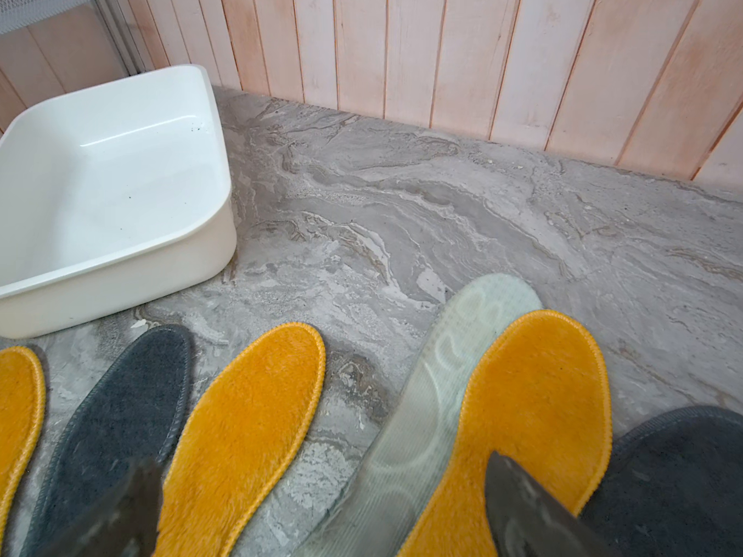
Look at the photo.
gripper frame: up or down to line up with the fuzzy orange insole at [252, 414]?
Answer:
Down.
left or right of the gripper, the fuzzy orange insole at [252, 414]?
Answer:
Left.
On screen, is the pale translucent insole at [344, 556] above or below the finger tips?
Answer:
Below.
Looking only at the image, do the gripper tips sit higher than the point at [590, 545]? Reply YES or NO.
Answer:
YES.
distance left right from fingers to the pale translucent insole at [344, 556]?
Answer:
Right 0.8cm.
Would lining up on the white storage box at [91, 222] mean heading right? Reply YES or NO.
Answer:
NO.
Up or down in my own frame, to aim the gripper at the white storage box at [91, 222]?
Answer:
Down.
